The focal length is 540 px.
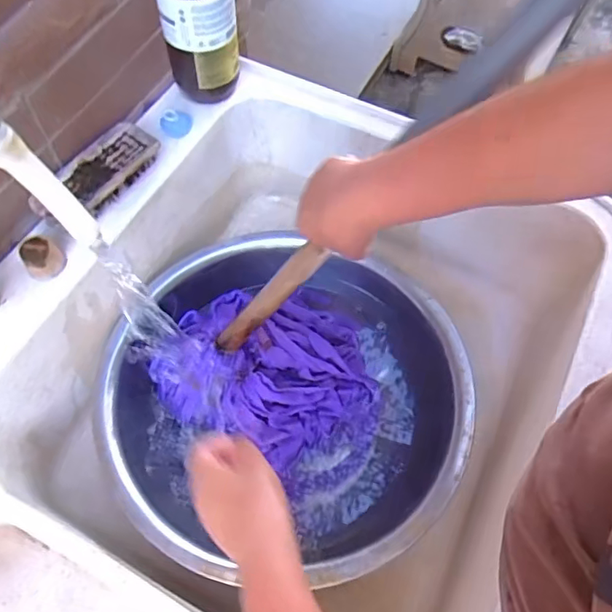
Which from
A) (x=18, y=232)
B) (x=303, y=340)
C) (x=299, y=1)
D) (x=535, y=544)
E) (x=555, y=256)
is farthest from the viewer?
(x=299, y=1)

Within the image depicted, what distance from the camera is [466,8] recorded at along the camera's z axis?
1.52 m

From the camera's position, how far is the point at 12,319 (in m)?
0.53

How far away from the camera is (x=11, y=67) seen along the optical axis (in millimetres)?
477

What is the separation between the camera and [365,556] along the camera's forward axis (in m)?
0.52

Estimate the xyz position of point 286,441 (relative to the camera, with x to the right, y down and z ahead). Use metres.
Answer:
(-0.023, 0.161, 0.640)

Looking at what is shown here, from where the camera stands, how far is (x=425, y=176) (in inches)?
13.66

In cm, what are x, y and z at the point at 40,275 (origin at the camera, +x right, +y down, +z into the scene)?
(-26.7, -3.1, 54.4)

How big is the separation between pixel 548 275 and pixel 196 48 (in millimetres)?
519

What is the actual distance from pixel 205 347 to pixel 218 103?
308 mm

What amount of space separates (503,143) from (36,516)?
51.0 centimetres

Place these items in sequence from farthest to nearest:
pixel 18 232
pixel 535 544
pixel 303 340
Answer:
pixel 303 340
pixel 18 232
pixel 535 544

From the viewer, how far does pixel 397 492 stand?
64.8 cm

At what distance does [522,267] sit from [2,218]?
0.63m

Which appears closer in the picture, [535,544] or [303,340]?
[535,544]

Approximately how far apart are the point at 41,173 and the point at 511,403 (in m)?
0.60

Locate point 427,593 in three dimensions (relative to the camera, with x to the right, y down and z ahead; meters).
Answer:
(0.137, 0.325, 0.612)

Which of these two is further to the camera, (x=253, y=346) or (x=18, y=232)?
(x=253, y=346)

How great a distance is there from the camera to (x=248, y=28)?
1.76 m

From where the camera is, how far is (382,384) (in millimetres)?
698

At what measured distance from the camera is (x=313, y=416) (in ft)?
2.15

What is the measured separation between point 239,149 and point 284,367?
30.1cm

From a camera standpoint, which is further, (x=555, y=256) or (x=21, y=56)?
(x=555, y=256)
